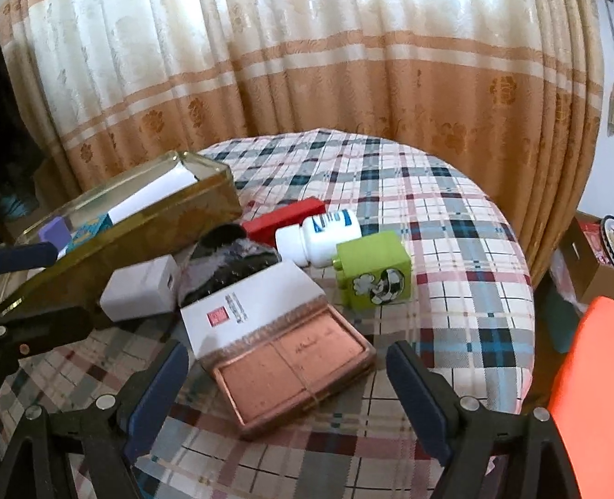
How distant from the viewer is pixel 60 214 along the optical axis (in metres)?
0.286

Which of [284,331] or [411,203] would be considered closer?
[284,331]

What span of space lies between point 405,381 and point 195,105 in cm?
76.8

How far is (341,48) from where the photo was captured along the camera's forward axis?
0.467 meters

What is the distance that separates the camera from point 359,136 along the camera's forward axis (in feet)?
1.345

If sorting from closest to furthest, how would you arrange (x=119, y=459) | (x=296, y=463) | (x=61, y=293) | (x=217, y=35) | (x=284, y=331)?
(x=119, y=459)
(x=296, y=463)
(x=284, y=331)
(x=61, y=293)
(x=217, y=35)

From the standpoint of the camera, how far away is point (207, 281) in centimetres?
17.0

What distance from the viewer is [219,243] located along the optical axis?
7.50 inches

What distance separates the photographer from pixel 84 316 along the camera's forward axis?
0.096 meters

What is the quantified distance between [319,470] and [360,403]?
1.44 inches

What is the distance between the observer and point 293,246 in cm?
18.7

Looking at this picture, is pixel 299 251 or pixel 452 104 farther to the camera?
pixel 452 104

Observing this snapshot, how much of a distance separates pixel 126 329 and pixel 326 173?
0.262 meters

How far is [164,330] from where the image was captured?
17.5cm

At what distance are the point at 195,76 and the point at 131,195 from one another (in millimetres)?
457

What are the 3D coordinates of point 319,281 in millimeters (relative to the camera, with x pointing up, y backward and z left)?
(-21, -190, -8)

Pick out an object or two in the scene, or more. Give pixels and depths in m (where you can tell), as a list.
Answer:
- orange cloth (597, 391)
- cardboard box (606, 271)
- green block (375, 271): 0.150 m
- pink flat case (297, 373): 0.123 m

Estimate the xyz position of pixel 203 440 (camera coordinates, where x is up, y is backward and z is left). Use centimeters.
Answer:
(-9.2, -10.8, 4.9)
